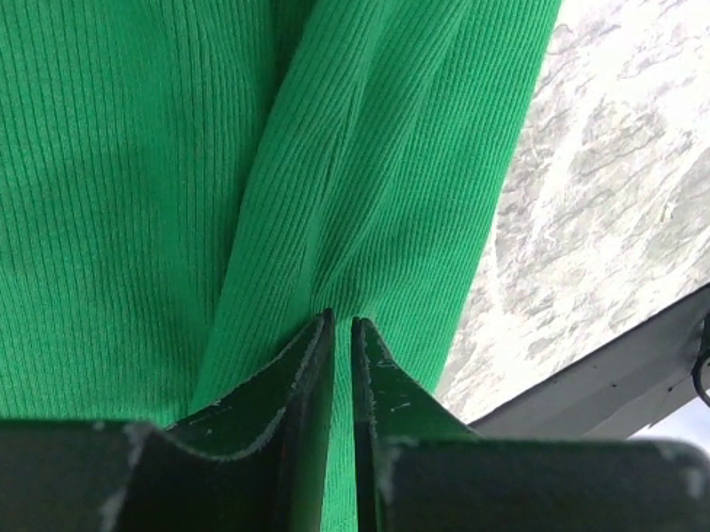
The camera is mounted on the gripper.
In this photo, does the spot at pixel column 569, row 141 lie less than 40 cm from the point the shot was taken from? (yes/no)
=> yes
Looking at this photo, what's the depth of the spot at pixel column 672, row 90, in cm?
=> Its depth is about 18.6 cm.
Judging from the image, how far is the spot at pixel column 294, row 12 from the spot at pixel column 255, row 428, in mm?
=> Best guess: 80 mm.
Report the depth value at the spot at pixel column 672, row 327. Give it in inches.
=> 12.0 in, roughly.
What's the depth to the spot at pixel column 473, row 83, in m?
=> Roughly 0.134 m.
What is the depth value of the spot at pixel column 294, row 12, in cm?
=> Depth: 11.2 cm.
